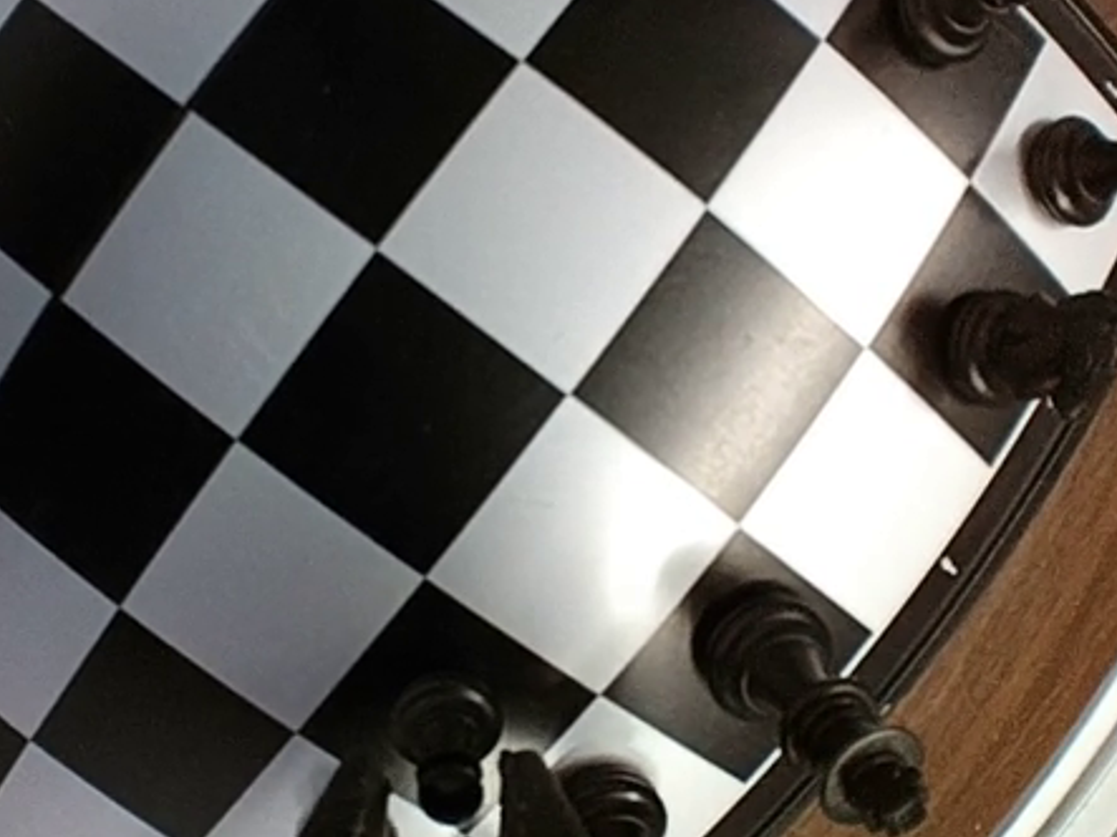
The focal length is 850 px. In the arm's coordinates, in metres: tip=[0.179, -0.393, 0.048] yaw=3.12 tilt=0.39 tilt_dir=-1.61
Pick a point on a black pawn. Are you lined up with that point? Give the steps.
Black pawn: pixel (445, 734)
Spot straight below the gripper: (445, 772)
Error right in the image ≈ 0.000 m
Error up in the image ≈ 0.001 m
Image right, in the arm's axes = (cos(yaw), sin(yaw)) = (cos(3.12), sin(3.12)) = (-1.000, 0.022)
Image up, in the arm's axes = (-sin(yaw), cos(yaw)) = (-0.022, -1.000)
Move = error right × image right + error up × image up = 0.000 × (-1.000, 0.022) + 0.001 × (-0.022, -1.000) = (0.000, -0.001) m
Target = tip + move = (0.179, -0.393) + (0.000, -0.001) = (0.179, -0.394) m
Distance to move = √(0.000² + (-0.001)²) = 0.001 m
Lined up (within 0.02 m)? 0.001 < 0.02, so yes
